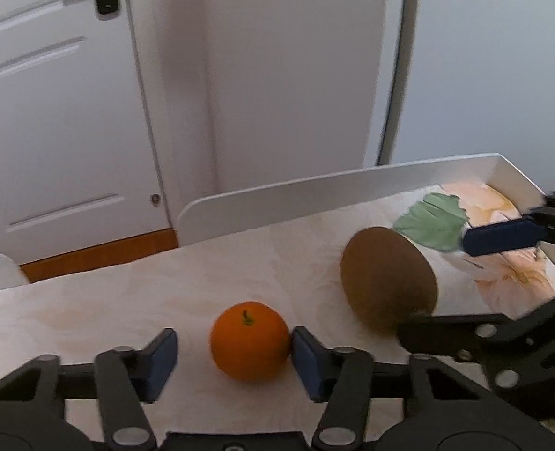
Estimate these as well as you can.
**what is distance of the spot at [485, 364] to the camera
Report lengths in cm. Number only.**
9.6

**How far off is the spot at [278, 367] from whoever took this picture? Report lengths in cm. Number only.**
14.2

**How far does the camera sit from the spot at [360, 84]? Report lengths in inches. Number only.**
11.3

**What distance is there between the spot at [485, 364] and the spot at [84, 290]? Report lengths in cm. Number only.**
20.1

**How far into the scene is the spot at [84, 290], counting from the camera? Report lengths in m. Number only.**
0.177

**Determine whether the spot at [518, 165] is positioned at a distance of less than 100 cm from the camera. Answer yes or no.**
Yes.

